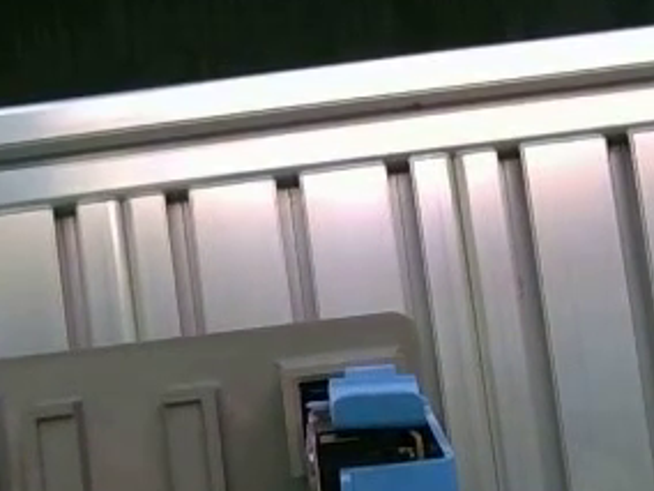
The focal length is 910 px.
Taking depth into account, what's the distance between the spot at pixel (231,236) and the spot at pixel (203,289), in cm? 2.1 cm.
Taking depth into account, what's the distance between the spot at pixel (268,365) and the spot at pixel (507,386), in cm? 8.5 cm.
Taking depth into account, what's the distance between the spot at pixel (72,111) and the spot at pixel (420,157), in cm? 12.5 cm.
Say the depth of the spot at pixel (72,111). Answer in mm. 329 mm.
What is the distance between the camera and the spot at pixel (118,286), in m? 0.322 m.
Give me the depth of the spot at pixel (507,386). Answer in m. 0.318 m.
